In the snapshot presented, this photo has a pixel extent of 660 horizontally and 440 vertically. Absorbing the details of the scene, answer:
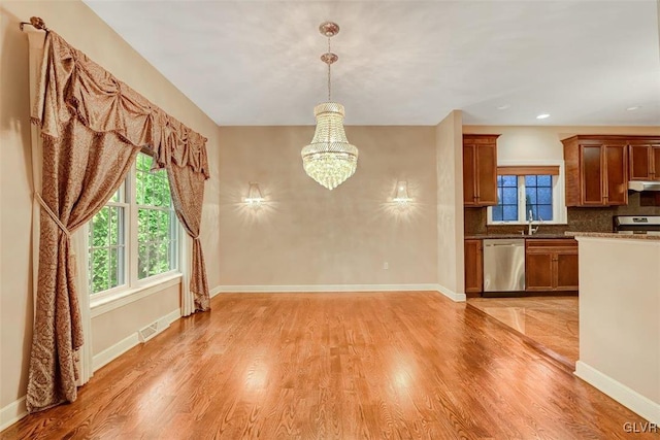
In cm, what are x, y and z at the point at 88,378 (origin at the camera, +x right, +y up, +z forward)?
(-181, -119, 244)

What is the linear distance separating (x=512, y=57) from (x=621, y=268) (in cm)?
240

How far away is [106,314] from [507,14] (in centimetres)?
427

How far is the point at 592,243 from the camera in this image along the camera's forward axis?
2412 mm

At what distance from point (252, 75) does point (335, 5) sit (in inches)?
59.0

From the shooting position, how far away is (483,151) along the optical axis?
17.8ft

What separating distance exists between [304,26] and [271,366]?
2.94 metres

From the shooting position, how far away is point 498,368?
266 cm

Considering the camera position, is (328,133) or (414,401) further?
(328,133)

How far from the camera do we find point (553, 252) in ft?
17.3

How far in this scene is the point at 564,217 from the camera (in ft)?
19.1

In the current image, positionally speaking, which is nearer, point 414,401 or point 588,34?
point 414,401

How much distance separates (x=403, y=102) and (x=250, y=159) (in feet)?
9.05

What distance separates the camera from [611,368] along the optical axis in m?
2.23

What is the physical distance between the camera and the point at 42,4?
2215mm

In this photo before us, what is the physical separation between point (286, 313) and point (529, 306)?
346 centimetres

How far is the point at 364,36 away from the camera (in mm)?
3025

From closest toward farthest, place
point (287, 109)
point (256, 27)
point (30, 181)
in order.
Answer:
point (30, 181) < point (256, 27) < point (287, 109)

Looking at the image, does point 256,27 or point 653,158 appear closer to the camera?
point 256,27

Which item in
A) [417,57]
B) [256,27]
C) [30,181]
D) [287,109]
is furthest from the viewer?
[287,109]

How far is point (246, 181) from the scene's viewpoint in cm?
575

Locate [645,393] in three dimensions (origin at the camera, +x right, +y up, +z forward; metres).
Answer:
(1.90, -1.05, 1.97)

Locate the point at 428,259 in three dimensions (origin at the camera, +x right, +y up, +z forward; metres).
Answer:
(1.73, -0.69, 5.75)
